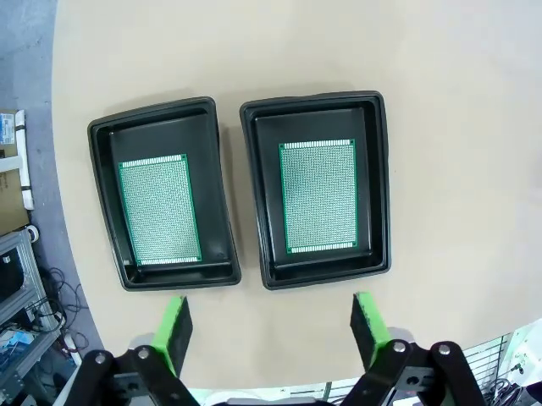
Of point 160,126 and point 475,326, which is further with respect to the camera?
point 475,326

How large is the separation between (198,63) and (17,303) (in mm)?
1520

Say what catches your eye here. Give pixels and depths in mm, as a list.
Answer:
- BCB [157, 210]: 314 mm

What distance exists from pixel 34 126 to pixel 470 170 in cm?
161.1

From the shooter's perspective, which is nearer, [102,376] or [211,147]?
[102,376]

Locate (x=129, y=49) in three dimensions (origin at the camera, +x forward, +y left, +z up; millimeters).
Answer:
(277, 154, 172)

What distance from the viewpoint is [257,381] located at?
381mm

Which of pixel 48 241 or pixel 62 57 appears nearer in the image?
pixel 62 57

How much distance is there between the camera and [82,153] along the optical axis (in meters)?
0.30

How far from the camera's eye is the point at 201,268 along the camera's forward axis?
32.8 centimetres

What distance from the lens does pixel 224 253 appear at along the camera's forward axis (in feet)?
1.07

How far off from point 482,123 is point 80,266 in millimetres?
538

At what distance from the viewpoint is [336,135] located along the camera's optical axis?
0.30 meters

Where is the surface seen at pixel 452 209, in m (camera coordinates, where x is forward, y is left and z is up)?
(0.331, -0.222, -0.002)

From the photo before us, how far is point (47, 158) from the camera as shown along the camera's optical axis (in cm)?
114.1

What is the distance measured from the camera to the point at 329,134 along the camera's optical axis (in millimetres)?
304

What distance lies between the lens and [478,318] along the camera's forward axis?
373 millimetres

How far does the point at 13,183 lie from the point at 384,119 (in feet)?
5.05
